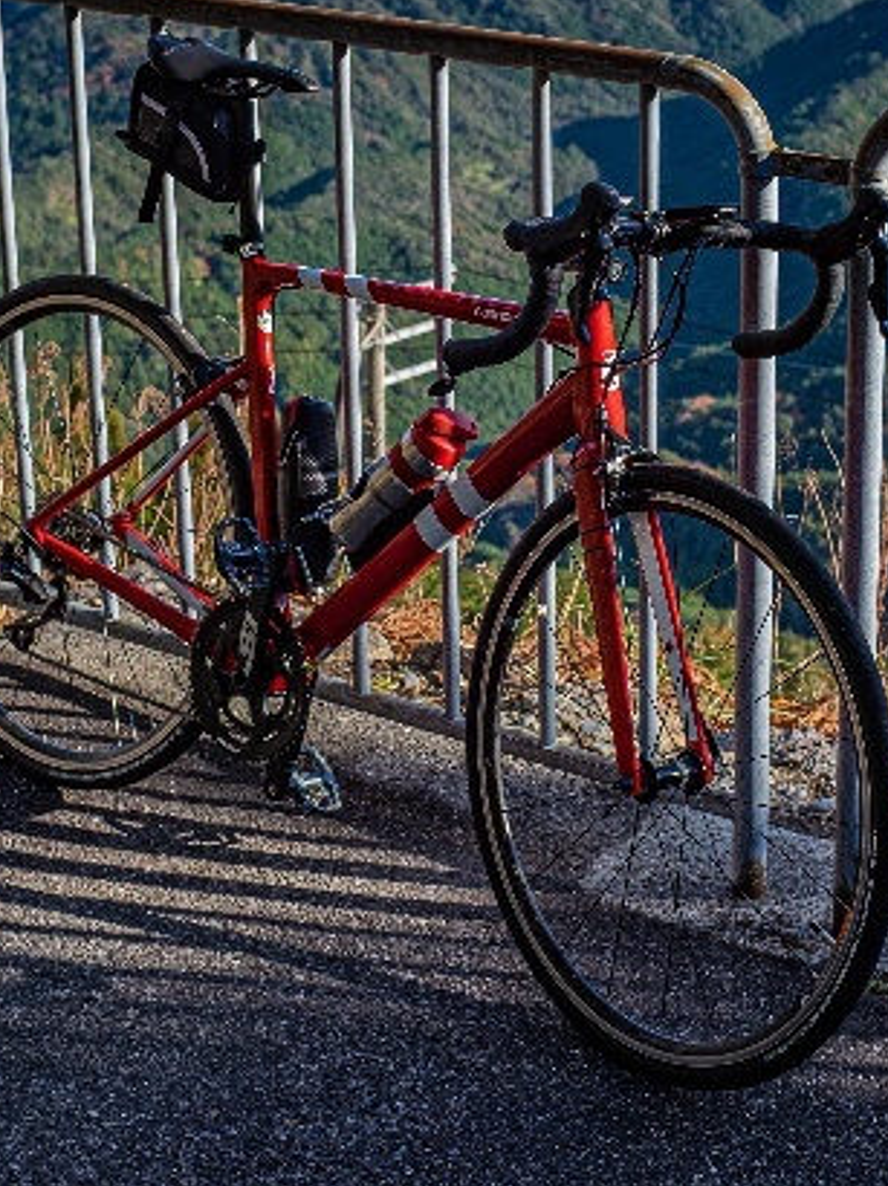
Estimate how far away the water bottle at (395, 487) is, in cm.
371.7
